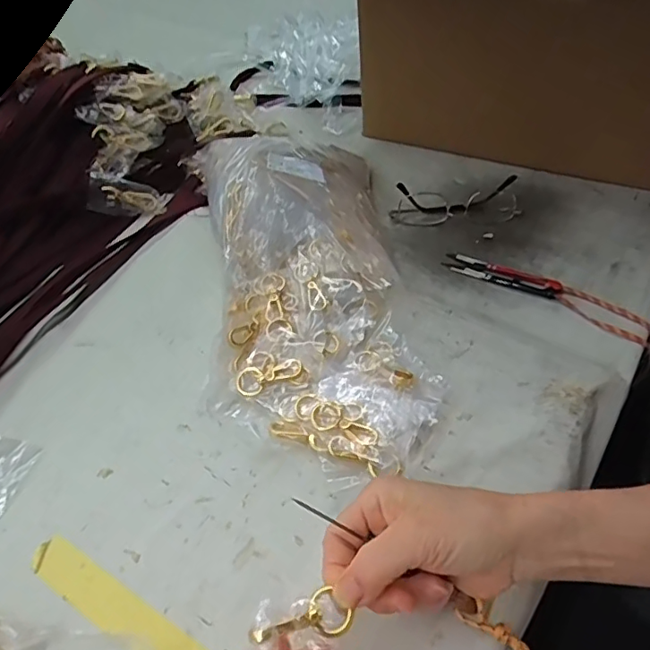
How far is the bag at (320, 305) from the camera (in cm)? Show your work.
Opposite edges: (330, 146), (373, 476)
Physical span ≈ 27.7 cm
Apparent span = √((373 - 330)² + (476 - 146)²) = 333 px
Focal length ≈ 550 px
Depth = focal length · physical span / apparent span = 550 · 27.7 / 333 = 45.8 cm
